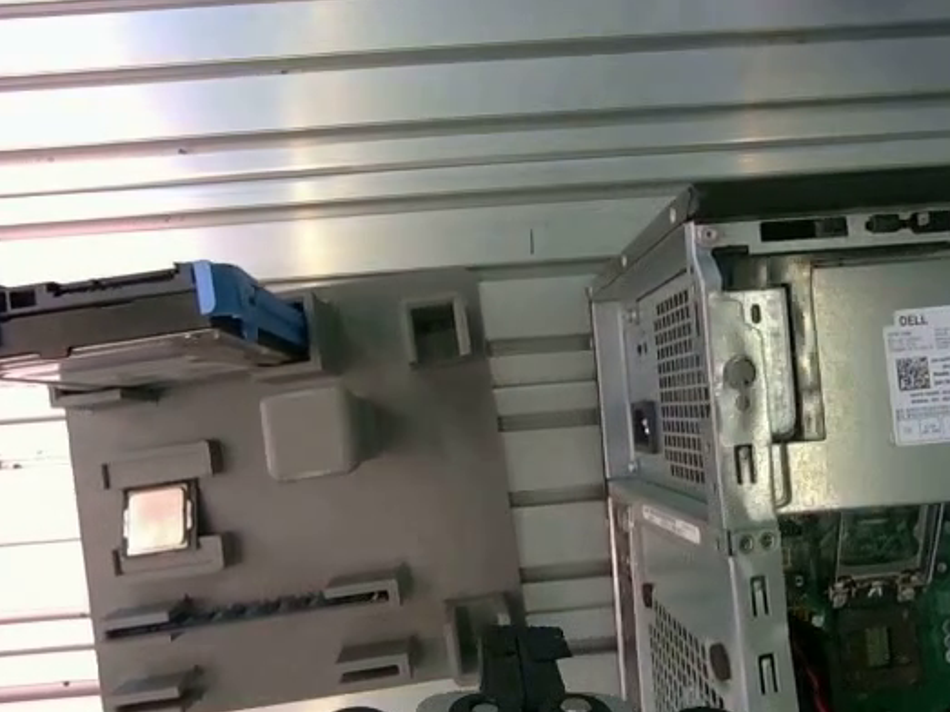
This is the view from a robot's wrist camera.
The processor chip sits 14.0 inches from the camera.
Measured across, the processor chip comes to 1.5 inches.
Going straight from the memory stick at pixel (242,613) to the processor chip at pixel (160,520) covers 2.4 inches.
